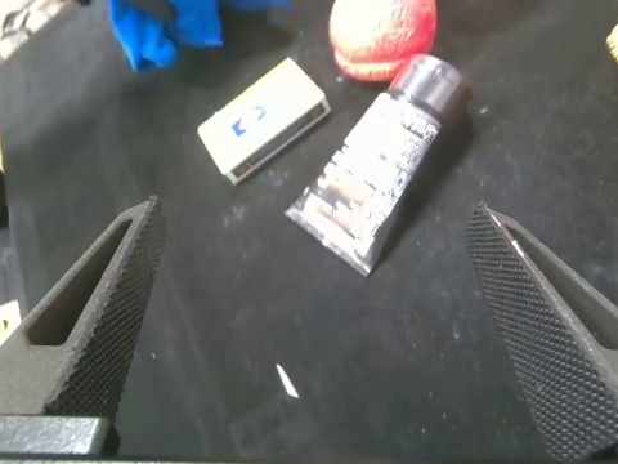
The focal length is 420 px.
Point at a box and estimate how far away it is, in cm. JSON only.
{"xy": [260, 116], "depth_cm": 33.1}
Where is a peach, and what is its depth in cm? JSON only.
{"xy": [383, 31], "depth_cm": 26.7}
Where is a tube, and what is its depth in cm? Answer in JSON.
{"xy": [381, 184], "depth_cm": 25.0}
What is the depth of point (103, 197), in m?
0.401
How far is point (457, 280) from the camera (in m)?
0.232
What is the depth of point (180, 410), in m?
0.270
